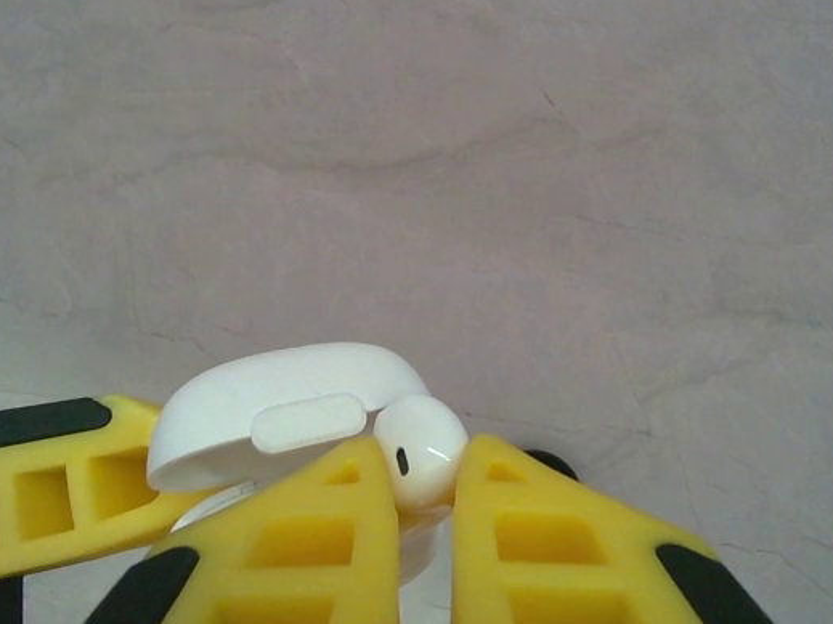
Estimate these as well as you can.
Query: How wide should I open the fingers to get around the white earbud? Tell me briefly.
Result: Probably around 1.1 centimetres.
